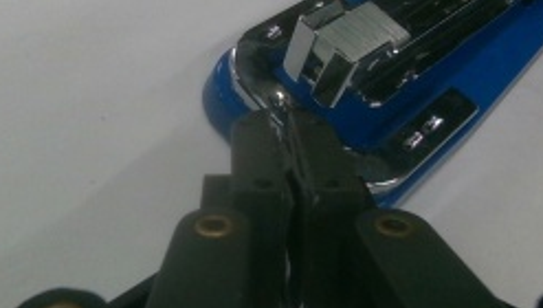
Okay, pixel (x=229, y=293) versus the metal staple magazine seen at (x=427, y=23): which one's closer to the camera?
pixel (x=229, y=293)
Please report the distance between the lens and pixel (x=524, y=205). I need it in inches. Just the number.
5.2
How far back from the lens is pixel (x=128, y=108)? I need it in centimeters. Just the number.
12.2
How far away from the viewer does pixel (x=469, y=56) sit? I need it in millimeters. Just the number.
136
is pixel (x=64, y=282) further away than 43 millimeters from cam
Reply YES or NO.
YES
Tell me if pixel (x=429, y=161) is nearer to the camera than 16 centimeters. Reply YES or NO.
YES
